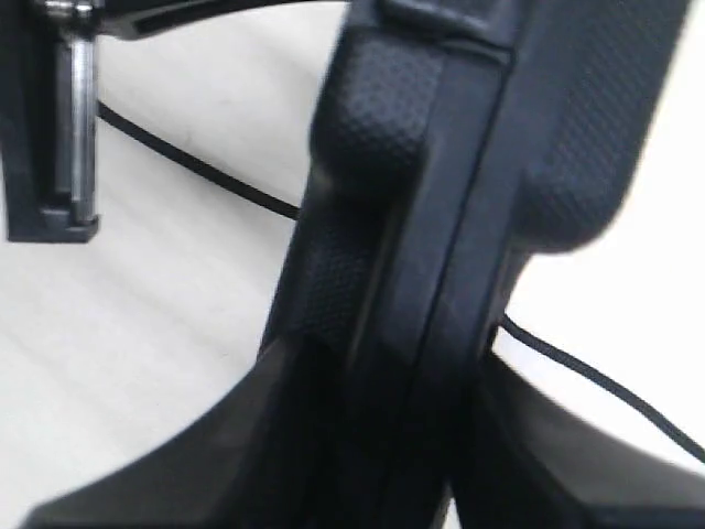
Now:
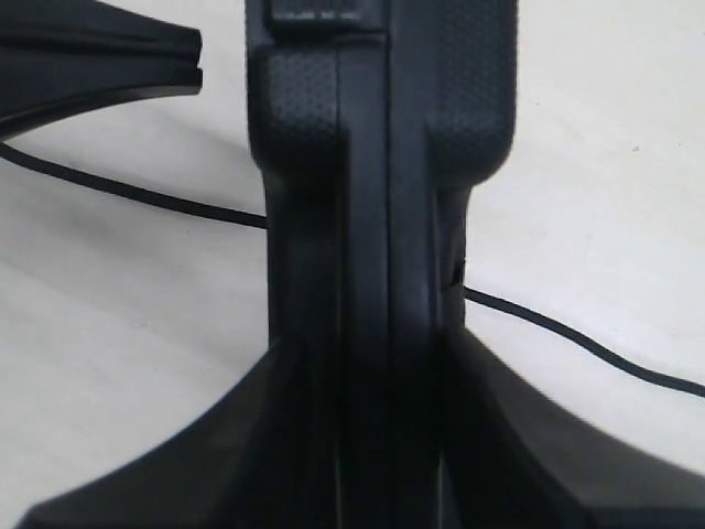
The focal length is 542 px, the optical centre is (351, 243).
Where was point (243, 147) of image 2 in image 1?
hidden
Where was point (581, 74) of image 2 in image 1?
out of view
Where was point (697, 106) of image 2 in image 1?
out of view
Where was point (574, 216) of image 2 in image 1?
[699, 277]
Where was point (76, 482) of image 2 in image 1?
[122, 431]
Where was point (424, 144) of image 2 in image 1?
moved
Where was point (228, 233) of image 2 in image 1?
hidden
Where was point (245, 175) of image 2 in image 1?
hidden
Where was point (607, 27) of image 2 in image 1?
out of view
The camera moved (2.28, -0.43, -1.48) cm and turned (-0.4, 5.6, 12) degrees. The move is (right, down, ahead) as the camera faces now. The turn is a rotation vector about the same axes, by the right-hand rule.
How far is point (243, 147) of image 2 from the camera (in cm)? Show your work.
In image 1: hidden, so can't triangulate
Estimated depth ≈ 31.2 cm
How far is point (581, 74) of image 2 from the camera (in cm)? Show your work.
In image 1: out of view, so can't triangulate
Estimated depth ≈ 31.9 cm
